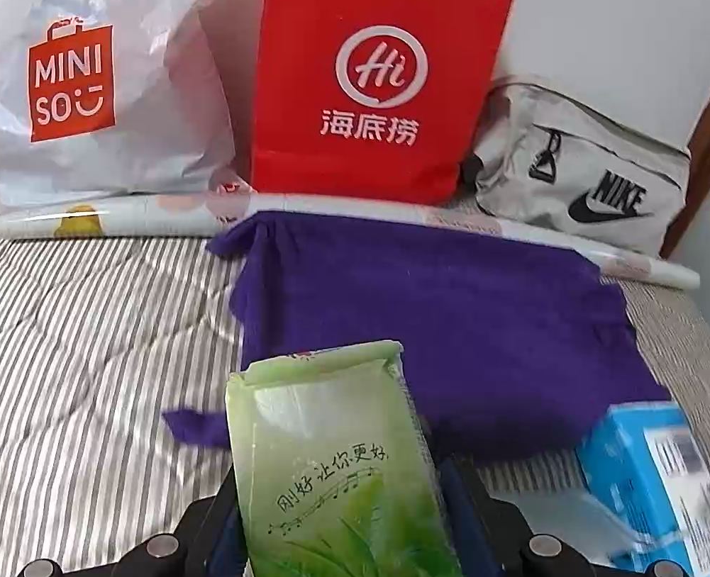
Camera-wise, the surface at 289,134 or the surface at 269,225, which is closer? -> surface at 269,225
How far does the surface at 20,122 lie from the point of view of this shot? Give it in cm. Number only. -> 28.2
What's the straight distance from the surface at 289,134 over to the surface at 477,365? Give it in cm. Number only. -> 28.1
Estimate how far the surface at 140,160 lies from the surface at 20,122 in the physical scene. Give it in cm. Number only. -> 12.7
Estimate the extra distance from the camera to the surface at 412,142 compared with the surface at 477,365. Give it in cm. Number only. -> 10.9
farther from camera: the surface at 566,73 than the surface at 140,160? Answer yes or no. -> yes
